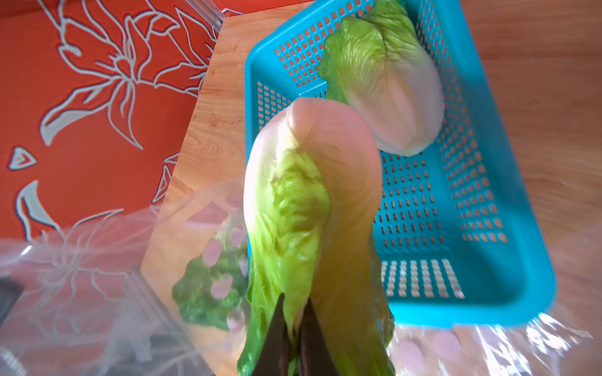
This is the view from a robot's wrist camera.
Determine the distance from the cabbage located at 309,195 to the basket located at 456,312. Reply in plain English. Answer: The segment joining the cabbage located at 309,195 and the basket located at 456,312 has a length of 15.9 cm.
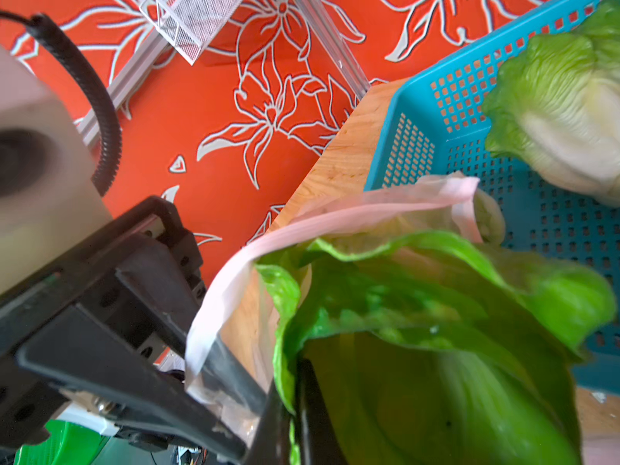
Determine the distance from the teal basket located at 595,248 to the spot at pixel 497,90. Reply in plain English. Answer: The segment joining the teal basket located at 595,248 and the spot at pixel 497,90 has a length of 18.7 cm.
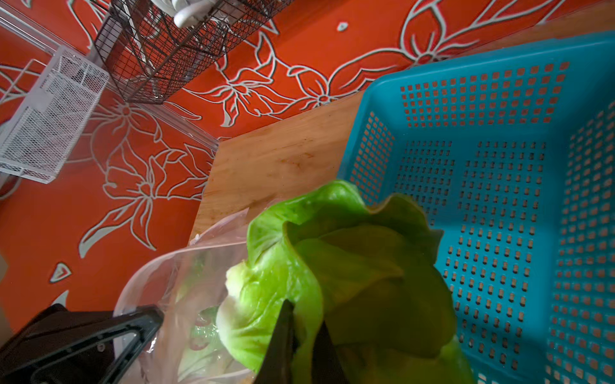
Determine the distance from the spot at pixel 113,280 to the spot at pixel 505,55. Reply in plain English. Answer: The segment joining the spot at pixel 113,280 and the spot at pixel 505,55 has a length of 91.6 cm.
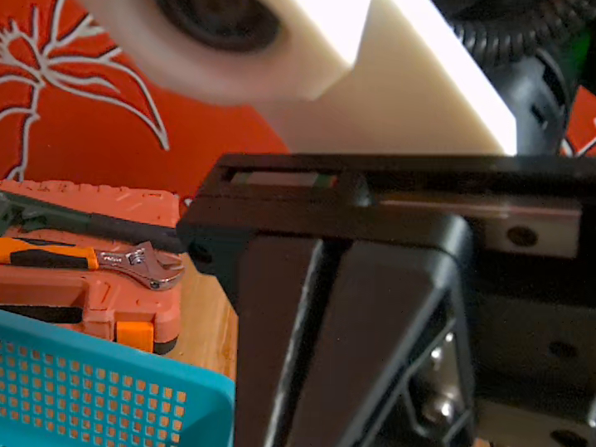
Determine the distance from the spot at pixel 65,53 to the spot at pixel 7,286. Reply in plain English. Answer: The segment joining the spot at pixel 65,53 and the spot at pixel 7,286 has a length of 25.7 cm.
